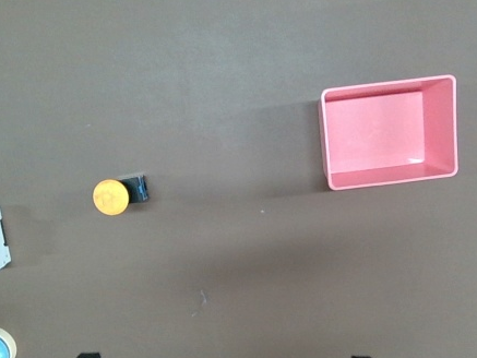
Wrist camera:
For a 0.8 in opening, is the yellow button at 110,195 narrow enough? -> no
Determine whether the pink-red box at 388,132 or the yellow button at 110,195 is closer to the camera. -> the yellow button
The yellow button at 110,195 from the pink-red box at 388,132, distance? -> 33.6 cm
